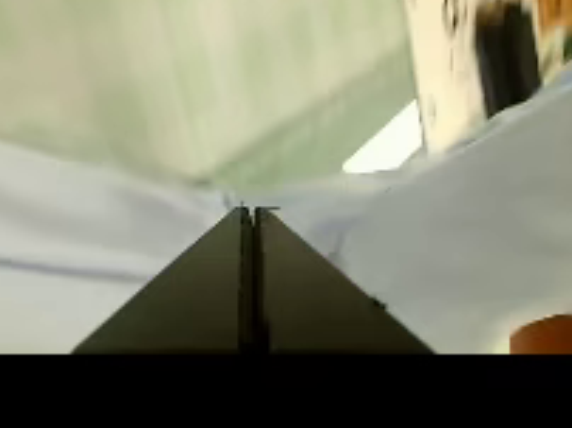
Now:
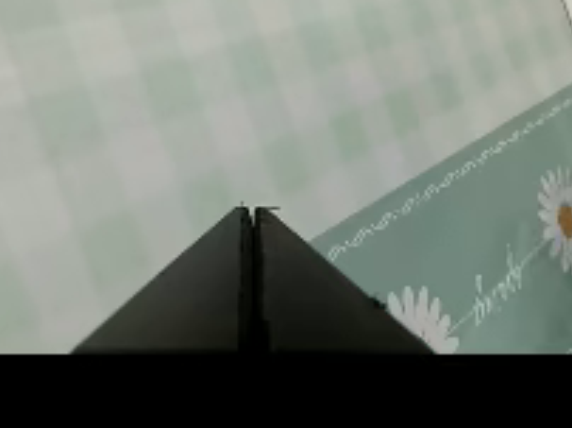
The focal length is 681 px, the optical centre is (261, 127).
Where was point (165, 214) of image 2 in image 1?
out of view
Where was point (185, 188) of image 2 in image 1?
out of view
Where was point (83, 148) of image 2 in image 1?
out of view
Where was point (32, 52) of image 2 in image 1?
out of view
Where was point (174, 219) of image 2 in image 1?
out of view
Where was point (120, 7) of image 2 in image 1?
out of view
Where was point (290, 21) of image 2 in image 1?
out of view
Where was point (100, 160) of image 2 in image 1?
out of view
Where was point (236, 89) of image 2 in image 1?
out of view
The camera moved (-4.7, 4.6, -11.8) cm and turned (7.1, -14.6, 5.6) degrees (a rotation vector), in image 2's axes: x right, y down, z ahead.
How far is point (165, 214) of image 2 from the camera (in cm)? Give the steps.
In image 1: out of view, so can't triangulate
Depth by eye ≈ 43.5 cm
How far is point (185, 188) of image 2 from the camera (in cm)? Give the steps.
In image 1: out of view, so can't triangulate
Depth by eye ≈ 44.9 cm
